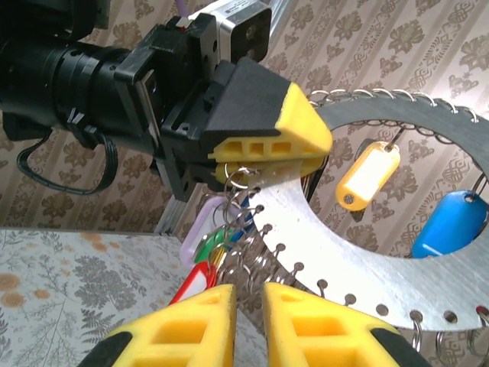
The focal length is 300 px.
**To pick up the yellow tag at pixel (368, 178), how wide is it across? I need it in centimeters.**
~2.1 centimetres.

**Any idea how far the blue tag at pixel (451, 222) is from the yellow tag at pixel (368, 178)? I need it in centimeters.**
~4.8 centimetres.

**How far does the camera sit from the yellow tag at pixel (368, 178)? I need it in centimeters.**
~17.7 centimetres.

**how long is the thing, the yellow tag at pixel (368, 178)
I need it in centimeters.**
~4.4 centimetres.

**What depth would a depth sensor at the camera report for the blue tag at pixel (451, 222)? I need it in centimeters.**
~15.7 centimetres.

